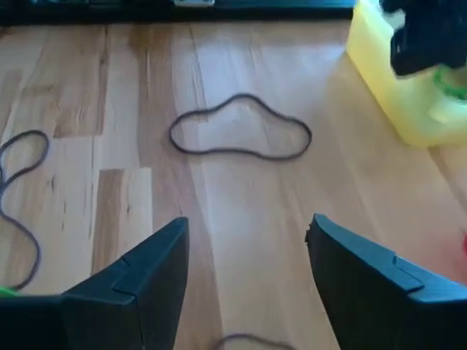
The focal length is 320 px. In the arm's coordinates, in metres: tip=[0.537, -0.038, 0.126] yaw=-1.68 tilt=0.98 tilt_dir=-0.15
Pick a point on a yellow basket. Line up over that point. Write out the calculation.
Yellow basket: at (436, 120)
Going straight down, the gripper lands at: (227, 313)
Offset right in the picture ~ 0.174 m
Offset up in the picture ~ 0.144 m
Picture right, in the arm's axes = (cos(yaw), sin(yaw)) = (cos(-1.68), sin(-1.68)) = (-0.109, -0.994)
Picture up, in the arm's axes = (-sin(yaw), cos(yaw)) = (0.994, -0.109)
Move = offset right * picture right + offset up * picture up = 0.174 * (-0.109, -0.994) + 0.144 * (0.994, -0.109) = (0.124, -0.189) m
Goal = tip + move = (0.537, -0.038) + (0.124, -0.189) = (0.661, -0.227) m
Length of the move = sqrt(0.124**2 + (-0.189)**2) = 0.226 m
Already lined up (within 0.02 m)? 0.226 >= 0.02, so no
